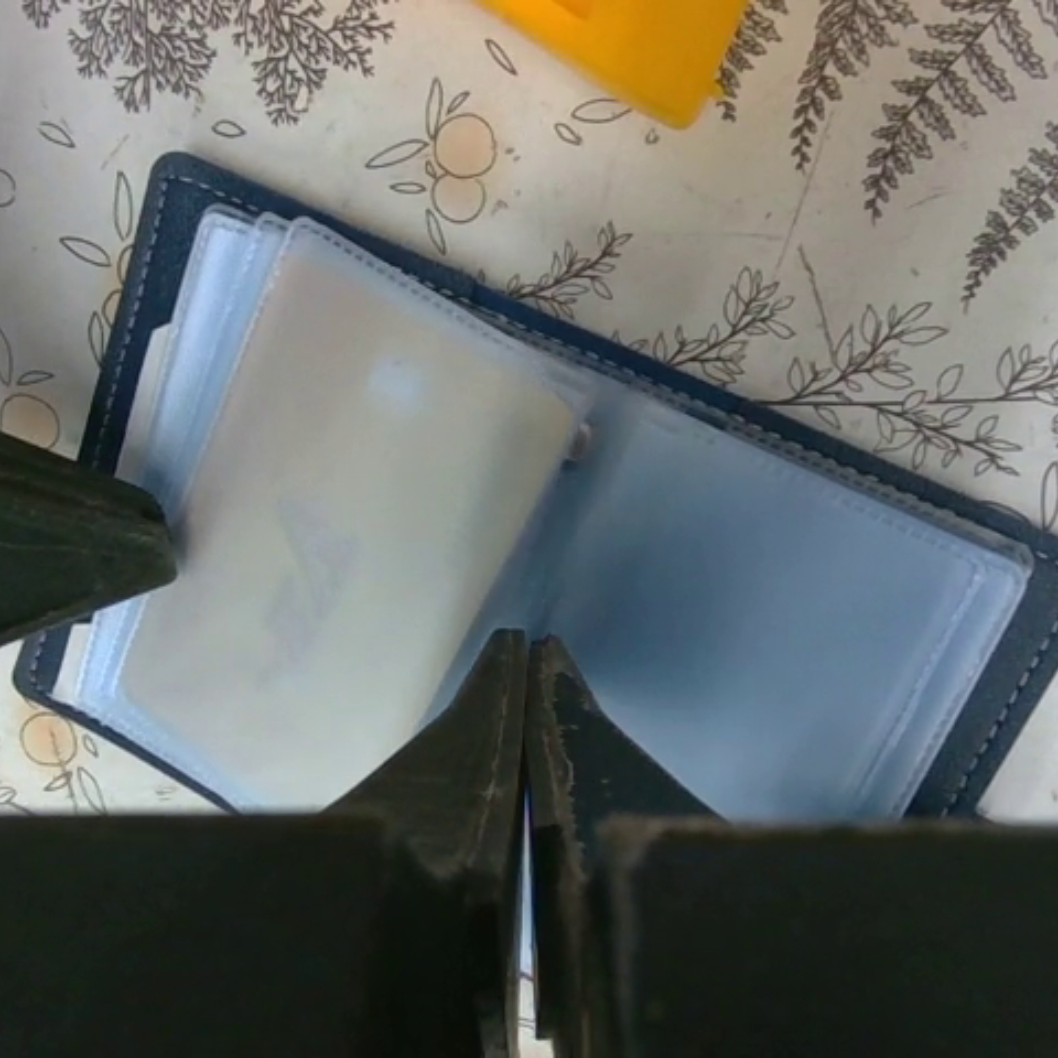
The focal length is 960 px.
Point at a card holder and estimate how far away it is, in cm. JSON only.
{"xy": [818, 618], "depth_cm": 14.0}
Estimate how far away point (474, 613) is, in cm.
15.0
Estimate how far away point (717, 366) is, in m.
0.146
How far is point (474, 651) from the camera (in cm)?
15.3
